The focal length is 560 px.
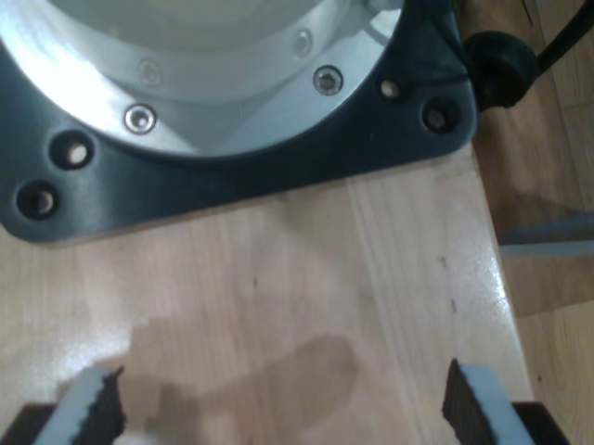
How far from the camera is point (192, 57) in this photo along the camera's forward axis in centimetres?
10.0

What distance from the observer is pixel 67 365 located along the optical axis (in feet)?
0.553

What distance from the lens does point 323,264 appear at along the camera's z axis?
0.579 ft

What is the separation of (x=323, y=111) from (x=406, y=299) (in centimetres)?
6.5

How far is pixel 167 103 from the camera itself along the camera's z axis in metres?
0.133

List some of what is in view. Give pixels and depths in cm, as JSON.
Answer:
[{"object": "light wooden tabletop", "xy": [306, 279], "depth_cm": 17.6}]

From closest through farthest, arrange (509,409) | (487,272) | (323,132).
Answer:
(509,409)
(323,132)
(487,272)

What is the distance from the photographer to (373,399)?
0.176 metres

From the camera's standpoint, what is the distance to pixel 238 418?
172 millimetres

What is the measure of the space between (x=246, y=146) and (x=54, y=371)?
0.287 feet

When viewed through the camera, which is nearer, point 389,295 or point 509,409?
point 509,409

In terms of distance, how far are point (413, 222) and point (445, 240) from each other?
0.012 m

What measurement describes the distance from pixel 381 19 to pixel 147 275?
10.0 cm

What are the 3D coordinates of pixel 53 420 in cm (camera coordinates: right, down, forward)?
(-4.6, 3.6, 10.7)

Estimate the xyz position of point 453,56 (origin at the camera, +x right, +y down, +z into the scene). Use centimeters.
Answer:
(4.8, -5.3, 17.8)

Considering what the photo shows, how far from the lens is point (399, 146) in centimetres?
17.6

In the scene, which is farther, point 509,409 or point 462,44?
point 462,44

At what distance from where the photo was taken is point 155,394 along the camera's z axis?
170mm
